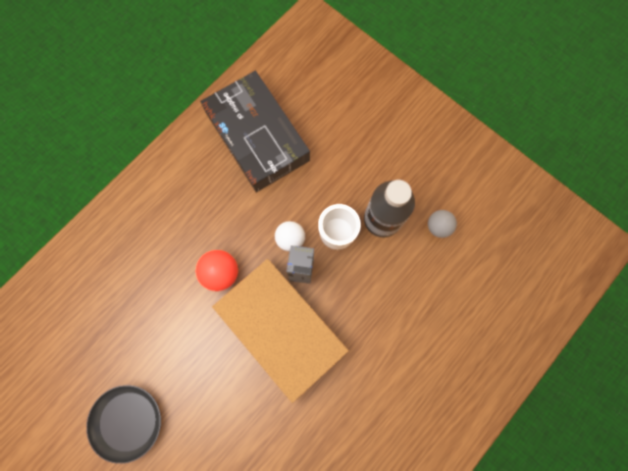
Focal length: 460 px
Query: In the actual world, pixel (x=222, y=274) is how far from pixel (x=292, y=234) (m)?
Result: 0.109 metres
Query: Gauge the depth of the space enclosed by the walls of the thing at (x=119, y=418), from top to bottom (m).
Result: 0.014 metres
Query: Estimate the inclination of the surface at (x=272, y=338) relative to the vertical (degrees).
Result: 90 degrees
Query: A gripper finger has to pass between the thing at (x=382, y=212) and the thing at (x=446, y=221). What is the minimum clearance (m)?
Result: 0.034 metres
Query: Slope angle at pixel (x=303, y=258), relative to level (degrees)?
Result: 0 degrees
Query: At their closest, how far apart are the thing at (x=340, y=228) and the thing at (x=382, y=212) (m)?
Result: 0.014 metres
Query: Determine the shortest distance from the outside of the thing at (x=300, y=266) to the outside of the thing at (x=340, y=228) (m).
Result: 0.027 metres
